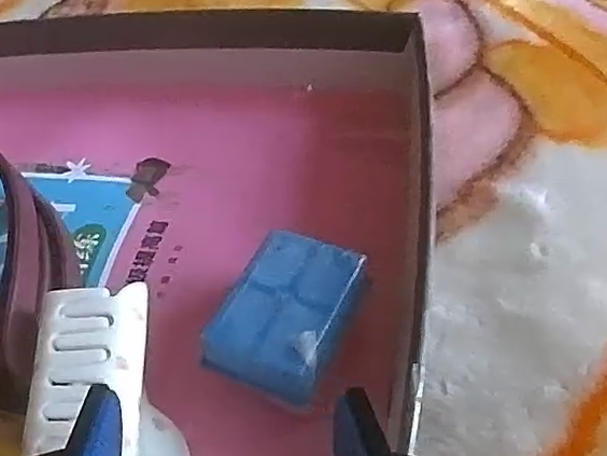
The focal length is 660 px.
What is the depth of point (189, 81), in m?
0.282
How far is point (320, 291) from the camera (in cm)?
16.9
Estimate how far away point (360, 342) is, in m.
0.189
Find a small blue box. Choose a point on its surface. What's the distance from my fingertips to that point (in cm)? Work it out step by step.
Where the fingertips would meet: at (232, 425), depth ~ 12.9 cm
Small blue box: at (283, 306), depth ~ 16.8 cm
Forward = object depth - fingertip depth = 16.8 - 12.9 = 3.9 cm
Right of the fingertips ~ 1.3 cm
Down from the fingertips ~ -2.0 cm
Distance = sqrt(forward**2 + right**2 + down**2) = sqrt(3.9**2 + 1.3**2 + (-2.0)**2) = 4.6 cm
